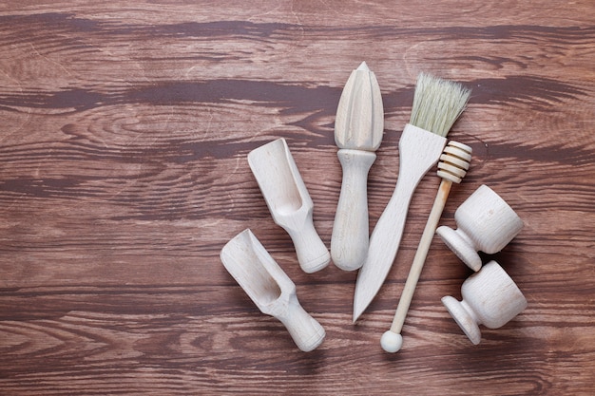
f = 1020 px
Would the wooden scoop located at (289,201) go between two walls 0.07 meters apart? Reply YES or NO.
YES
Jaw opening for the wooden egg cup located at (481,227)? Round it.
About 0.05 meters, judging by the image.
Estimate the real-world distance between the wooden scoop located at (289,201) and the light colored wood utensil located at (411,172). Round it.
About 0.11 meters.
